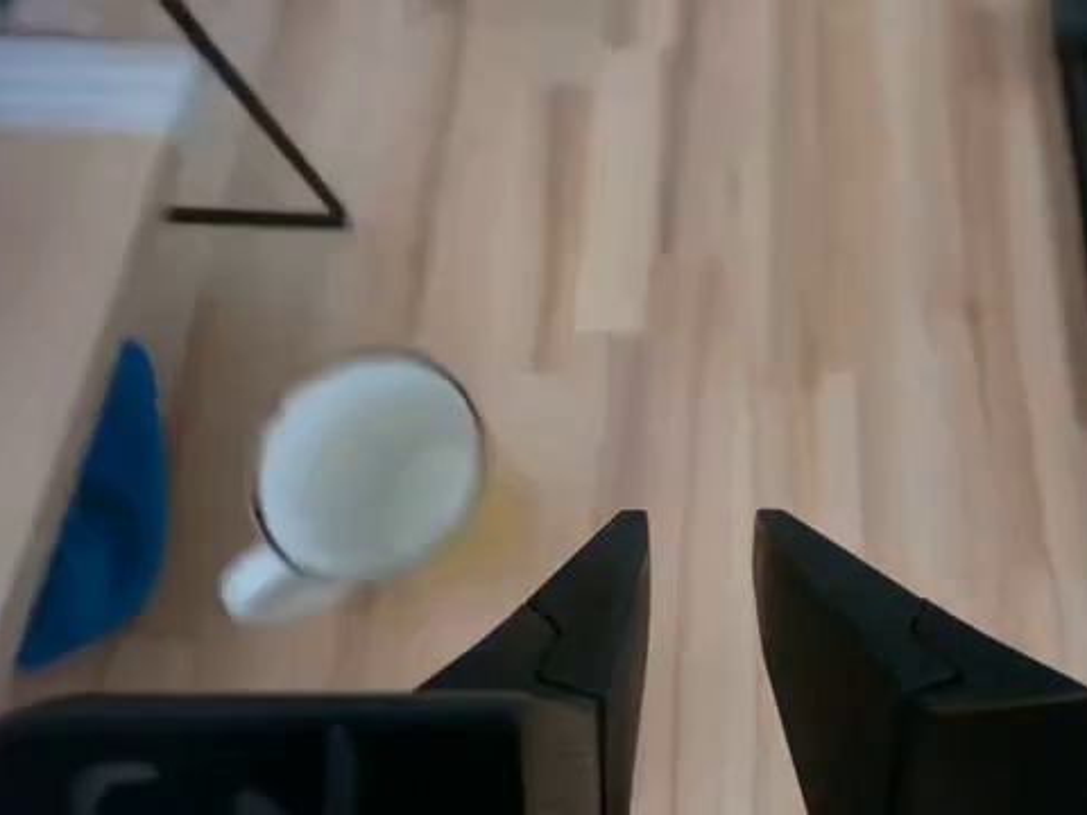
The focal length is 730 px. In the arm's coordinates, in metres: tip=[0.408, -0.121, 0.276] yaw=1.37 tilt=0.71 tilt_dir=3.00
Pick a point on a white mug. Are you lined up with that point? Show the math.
White mug: at (372, 456)
Spot straight below the gripper: (694, 640)
Gap right in the image ≈ -0.136 m
Gap up in the image ≈ 0.068 m
Image right, in the arm's axes = (cos(yaw), sin(yaw)) = (cos(1.37), sin(1.37)) = (0.199, 0.980)
Image up, in the arm's axes = (-sin(yaw), cos(yaw)) = (-0.980, 0.199)
Move = gap right * image right + gap up * image up = -0.136 * (0.199, 0.980) + 0.068 * (-0.980, 0.199) = (-0.094, -0.120) m
Target = tip + move = (0.408, -0.121) + (-0.094, -0.120) = (0.314, -0.241) m
Distance to move = sqrt((-0.094)^2 + (-0.120)^2) = 0.152 m
Lined up (within 0.02 m)? 0.152 >= 0.02, so no
